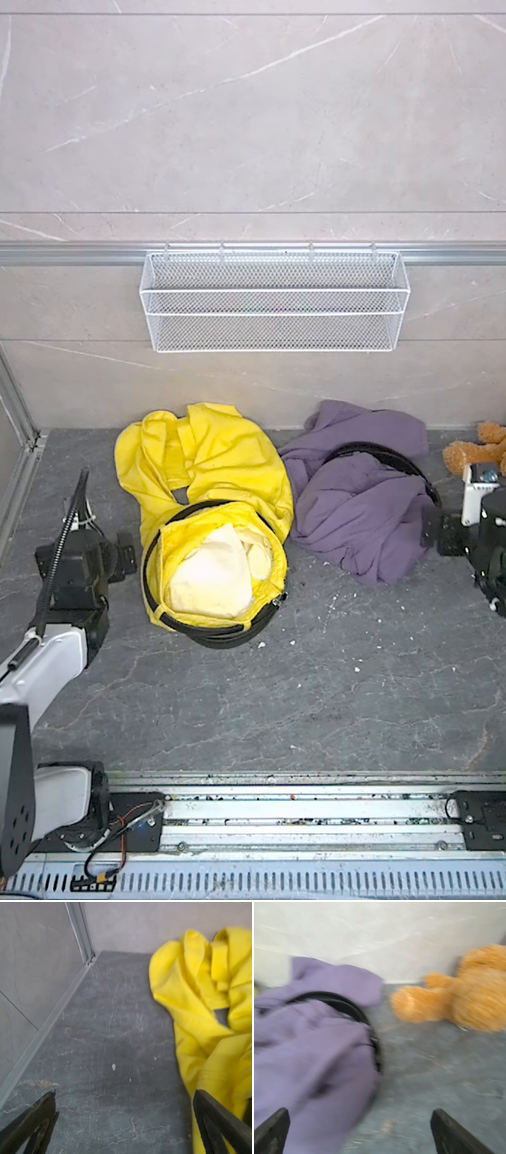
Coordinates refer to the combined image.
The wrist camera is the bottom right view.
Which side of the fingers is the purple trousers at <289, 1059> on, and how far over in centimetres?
Left: 9.7 cm

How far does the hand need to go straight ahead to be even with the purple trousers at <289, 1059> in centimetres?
Roughly 9.1 cm

